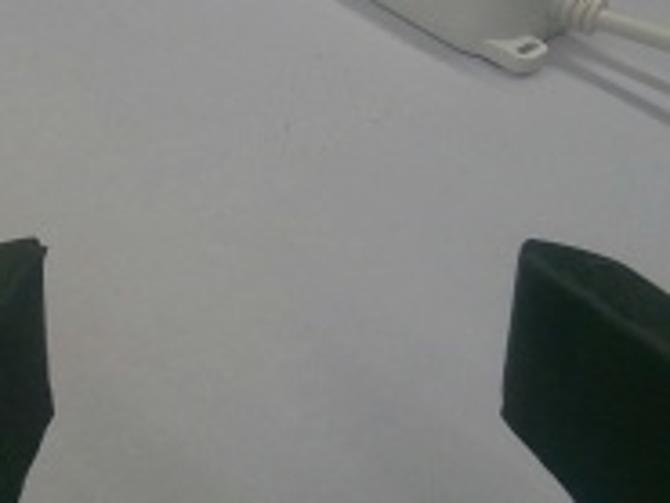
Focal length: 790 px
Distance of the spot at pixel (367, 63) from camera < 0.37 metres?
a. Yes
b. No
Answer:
a
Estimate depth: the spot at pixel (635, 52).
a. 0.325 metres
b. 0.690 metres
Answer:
a
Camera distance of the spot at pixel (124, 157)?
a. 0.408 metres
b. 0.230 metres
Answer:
b
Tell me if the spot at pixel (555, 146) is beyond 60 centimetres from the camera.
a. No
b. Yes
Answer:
a
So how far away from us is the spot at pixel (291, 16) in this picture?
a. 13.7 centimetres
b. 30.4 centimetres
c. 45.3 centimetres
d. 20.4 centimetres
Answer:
b
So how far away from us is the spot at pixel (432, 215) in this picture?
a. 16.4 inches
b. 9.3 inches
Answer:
b
